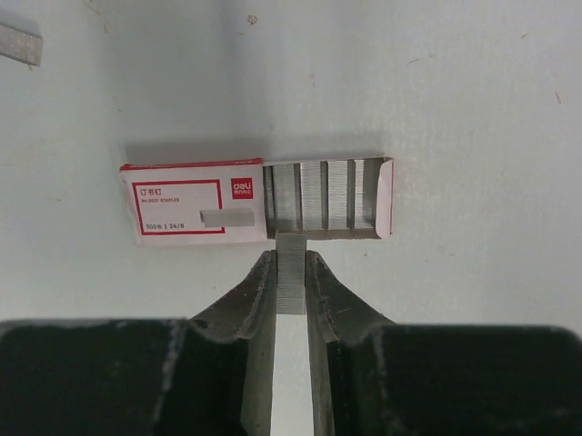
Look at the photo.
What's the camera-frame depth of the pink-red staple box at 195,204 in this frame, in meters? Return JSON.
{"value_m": 0.166}
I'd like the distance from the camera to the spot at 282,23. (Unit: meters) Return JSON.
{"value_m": 0.154}
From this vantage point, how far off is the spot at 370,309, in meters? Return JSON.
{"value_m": 0.088}
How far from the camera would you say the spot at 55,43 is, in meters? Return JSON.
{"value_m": 0.160}
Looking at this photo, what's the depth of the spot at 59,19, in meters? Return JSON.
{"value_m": 0.157}
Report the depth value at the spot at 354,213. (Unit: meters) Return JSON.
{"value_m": 0.175}
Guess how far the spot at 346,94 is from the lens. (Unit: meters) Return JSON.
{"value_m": 0.162}
